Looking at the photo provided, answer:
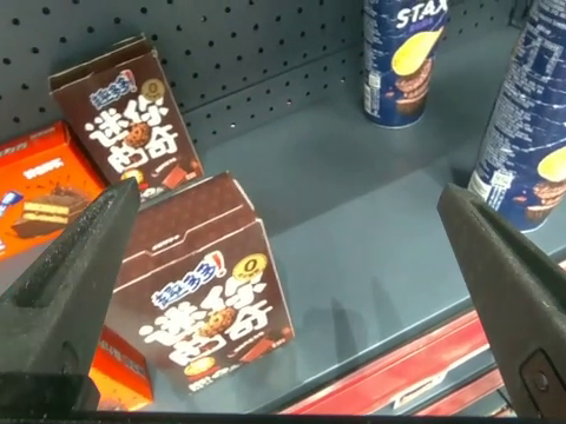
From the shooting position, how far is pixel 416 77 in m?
0.397

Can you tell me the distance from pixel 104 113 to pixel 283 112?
8.59 inches

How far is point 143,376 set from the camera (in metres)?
0.281

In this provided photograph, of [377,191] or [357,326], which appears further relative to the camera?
[377,191]

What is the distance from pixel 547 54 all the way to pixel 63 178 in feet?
1.287

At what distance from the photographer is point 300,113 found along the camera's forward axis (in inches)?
19.07

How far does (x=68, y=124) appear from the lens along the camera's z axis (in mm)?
362

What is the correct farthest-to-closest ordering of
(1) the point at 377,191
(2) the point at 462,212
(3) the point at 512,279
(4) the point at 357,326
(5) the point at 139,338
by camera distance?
(1) the point at 377,191 → (4) the point at 357,326 → (5) the point at 139,338 → (2) the point at 462,212 → (3) the point at 512,279

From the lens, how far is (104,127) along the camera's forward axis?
0.344 metres

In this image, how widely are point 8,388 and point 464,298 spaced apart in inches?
12.43

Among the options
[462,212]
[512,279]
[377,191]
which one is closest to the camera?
[512,279]

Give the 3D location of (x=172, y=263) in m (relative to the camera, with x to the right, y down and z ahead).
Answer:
(-0.050, 0.024, 0.174)

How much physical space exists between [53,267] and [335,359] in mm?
247

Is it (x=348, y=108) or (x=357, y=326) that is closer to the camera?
(x=357, y=326)

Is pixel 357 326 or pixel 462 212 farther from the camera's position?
pixel 357 326

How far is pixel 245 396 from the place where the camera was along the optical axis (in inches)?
10.97

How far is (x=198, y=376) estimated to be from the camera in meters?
0.267

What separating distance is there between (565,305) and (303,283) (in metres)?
0.258

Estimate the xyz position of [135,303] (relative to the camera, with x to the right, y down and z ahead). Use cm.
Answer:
(-7.0, 4.3, 17.9)

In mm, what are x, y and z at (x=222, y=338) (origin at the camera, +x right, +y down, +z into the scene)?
(-39, 81, 245)

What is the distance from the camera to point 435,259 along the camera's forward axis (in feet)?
1.102

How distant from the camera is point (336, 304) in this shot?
1.047ft

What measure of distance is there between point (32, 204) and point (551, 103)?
0.431 m
